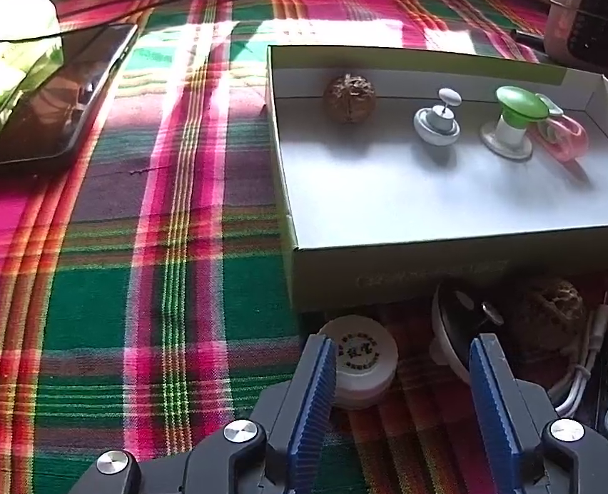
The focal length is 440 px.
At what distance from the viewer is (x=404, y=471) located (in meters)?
0.12

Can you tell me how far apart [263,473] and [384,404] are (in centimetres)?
7.6

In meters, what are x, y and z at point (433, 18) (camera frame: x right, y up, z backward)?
(0.115, 0.221, -0.369)

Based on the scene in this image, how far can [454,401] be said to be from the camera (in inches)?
5.51

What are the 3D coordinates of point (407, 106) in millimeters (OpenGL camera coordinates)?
(60, 86, -252)

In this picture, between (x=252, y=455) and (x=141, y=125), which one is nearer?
(x=252, y=455)

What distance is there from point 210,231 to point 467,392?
120 mm

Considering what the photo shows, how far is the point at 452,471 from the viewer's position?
0.406 ft

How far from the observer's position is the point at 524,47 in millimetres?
346

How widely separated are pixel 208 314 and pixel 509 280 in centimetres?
11.7

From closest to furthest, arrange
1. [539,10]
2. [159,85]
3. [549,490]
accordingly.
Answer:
[549,490], [159,85], [539,10]

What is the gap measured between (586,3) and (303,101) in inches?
10.56

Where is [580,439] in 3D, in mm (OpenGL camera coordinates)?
(50, -37, -65)

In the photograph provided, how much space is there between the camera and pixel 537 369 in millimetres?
146

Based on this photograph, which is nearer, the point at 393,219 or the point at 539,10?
the point at 393,219

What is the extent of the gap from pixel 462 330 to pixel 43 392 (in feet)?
0.50

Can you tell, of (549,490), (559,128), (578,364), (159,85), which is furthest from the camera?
(159,85)

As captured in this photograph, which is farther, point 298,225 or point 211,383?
point 298,225

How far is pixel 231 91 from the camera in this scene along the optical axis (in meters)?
0.26

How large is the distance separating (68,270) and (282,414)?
0.13 m

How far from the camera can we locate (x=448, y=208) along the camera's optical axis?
0.20 m

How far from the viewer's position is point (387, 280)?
0.15 m

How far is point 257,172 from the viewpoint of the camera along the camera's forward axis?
0.21 meters
